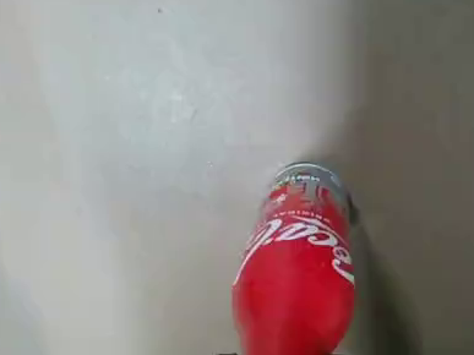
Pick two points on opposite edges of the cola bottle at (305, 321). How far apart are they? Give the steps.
Real size ≈ 4.3 cm
Edge pixels: (235, 320), (349, 322)
Apparent size = √((349 - 235)² + (322 - 320)²) = 114 px
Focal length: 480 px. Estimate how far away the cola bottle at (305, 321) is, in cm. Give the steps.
Depth = focal length · real size / apparent size = 480 · 4.3 / 114 = 18.1 cm
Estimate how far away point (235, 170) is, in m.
0.29
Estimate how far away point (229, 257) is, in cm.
32.0
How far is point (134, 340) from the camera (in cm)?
35.8
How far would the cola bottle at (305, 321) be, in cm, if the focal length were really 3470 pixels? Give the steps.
Depth = focal length · real size / apparent size = 3470 · 4.3 / 114 = 130.9 cm
